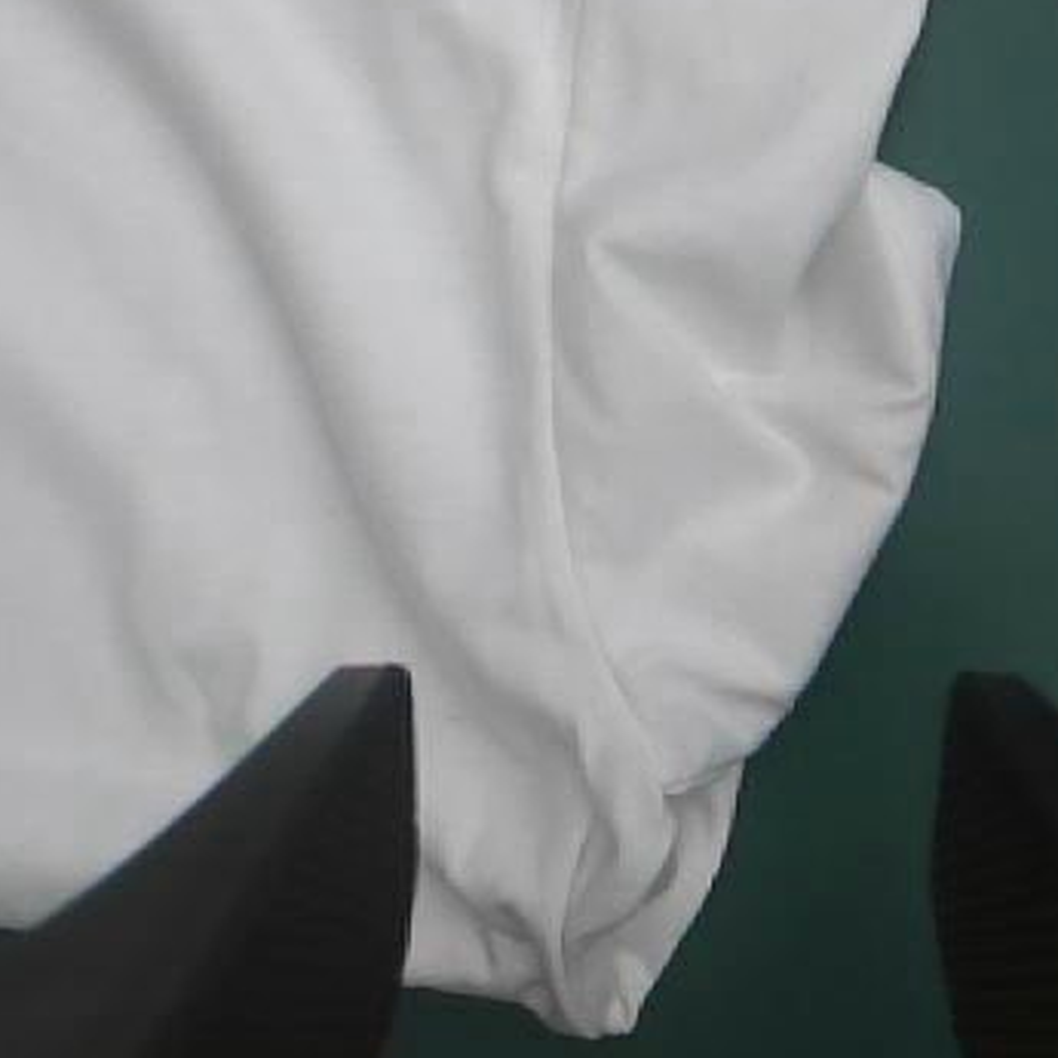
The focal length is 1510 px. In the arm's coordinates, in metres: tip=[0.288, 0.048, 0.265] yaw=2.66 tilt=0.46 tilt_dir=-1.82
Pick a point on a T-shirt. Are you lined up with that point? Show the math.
T-shirt: pixel (289, 213)
Spot straight below the gripper: (760, 619)
Error right in the image ≈ -0.099 m
Error up in the image ≈ 0.081 m
Image right, in the arm's axes = (cos(yaw), sin(yaw)) = (cos(2.66), sin(2.66)) = (-0.886, 0.463)
Image up, in the arm's axes = (-sin(yaw), cos(yaw)) = (-0.463, -0.886)
Move = error right × image right + error up × image up = -0.099 × (-0.886, 0.463) + 0.081 × (-0.463, -0.886) = (0.050, -0.118) m
New position = tip + move = (0.288, 0.048) + (0.050, -0.118) = (0.338, -0.070) m
Length of the move = √(0.050² + (-0.118)²) = 0.128 m
Lined up (within 0.02 m)? 0.128 ≥ 0.02, so no
